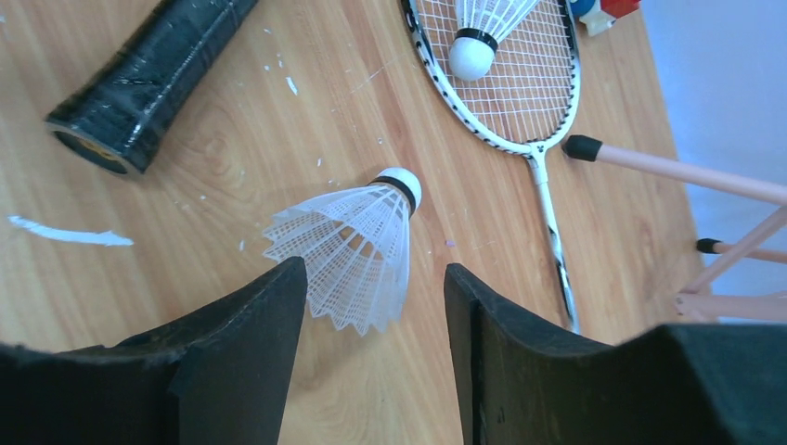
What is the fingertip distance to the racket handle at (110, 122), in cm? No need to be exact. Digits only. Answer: 10
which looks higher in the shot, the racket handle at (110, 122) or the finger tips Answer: the racket handle at (110, 122)
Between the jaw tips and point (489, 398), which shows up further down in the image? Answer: point (489, 398)
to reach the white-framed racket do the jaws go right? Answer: yep
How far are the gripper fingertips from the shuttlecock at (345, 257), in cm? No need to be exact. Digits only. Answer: 4
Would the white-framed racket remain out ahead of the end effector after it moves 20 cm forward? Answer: nope
